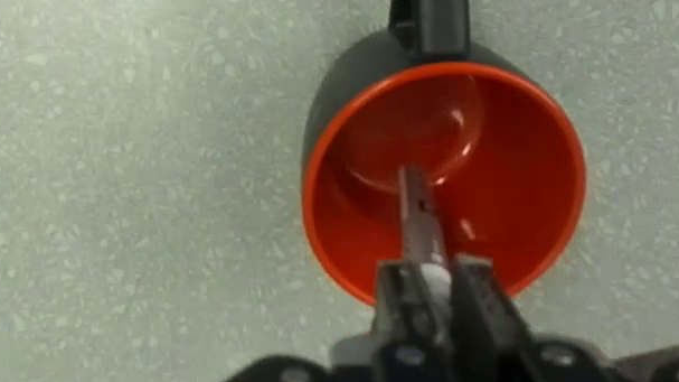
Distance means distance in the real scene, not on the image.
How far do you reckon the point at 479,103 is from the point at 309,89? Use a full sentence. The distance of the point at 479,103 from the point at 309,89 is about 6.6 centimeters.
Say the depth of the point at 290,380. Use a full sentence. The point at 290,380 appears at a camera distance of 11.8 centimeters.
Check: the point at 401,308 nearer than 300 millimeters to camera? yep
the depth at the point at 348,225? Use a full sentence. The point at 348,225 lies at roughly 29.4 centimeters from the camera.
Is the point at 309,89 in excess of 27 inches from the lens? nope
